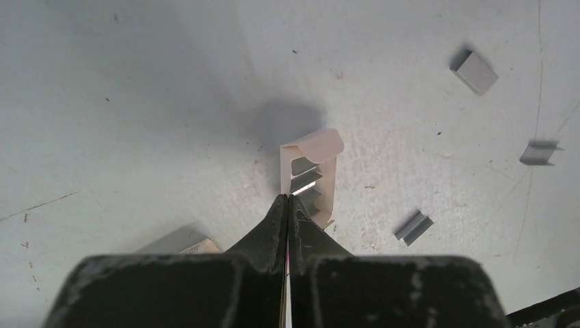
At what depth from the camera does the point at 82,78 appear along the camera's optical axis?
0.13 m

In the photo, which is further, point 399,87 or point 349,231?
point 349,231

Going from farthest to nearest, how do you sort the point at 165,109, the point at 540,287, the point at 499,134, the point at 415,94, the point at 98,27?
1. the point at 540,287
2. the point at 499,134
3. the point at 415,94
4. the point at 165,109
5. the point at 98,27

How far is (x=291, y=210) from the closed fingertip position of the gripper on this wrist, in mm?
33

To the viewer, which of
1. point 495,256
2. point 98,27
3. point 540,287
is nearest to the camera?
point 98,27

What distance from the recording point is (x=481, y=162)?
0.654ft

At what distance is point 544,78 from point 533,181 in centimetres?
8.4

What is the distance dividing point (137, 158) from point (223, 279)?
138 mm

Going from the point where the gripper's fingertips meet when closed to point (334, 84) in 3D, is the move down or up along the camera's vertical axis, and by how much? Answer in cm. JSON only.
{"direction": "up", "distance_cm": 5.9}

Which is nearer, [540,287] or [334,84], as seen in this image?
[334,84]

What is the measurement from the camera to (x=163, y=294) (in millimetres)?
31

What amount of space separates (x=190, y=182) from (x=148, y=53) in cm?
6.8

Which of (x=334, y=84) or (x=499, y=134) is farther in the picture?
(x=499, y=134)

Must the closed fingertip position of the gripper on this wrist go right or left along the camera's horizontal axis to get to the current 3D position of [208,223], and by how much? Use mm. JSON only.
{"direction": "left", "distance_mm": 49}

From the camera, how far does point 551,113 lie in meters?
0.19

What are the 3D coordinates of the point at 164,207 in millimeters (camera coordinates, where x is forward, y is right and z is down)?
(166, -72, 24)

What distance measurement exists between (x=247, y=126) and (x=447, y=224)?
6.79 inches

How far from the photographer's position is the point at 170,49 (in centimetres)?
12.8

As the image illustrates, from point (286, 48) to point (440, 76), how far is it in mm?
87

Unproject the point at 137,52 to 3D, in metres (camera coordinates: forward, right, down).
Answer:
(0.126, -0.067, -0.049)

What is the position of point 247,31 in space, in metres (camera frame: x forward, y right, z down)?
(0.131, -0.019, -0.060)

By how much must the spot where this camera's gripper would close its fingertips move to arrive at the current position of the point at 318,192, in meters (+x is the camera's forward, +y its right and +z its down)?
(0.027, 0.018, -0.001)

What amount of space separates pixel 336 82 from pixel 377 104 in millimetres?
28

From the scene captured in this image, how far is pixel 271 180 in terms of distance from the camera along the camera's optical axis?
6.77 inches

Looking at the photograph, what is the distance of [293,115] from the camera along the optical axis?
0.508 ft

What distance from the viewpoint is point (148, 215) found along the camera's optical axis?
16.7 cm

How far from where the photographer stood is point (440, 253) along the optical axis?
9.44 inches
